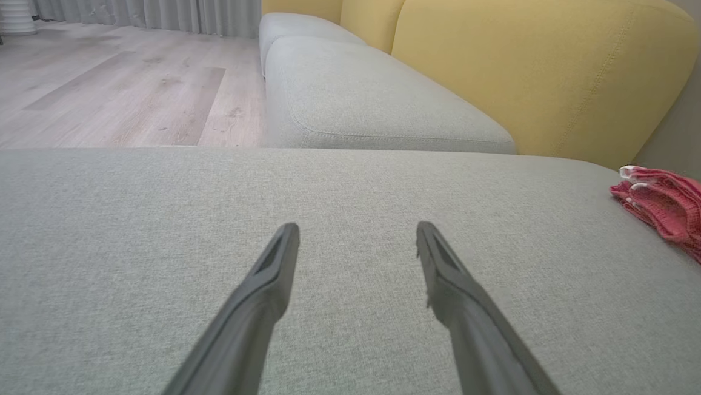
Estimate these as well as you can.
* **Distance (the point at (196, 111), the point at (189, 283)) (centimeters):** 141.7
* **the point at (605, 344) depth from viewpoint (centimeters):** 20.0
* **the point at (189, 283) depth estimate (centimeters):** 19.4
* **distance from camera to the point at (406, 105) (centimeters):** 68.5
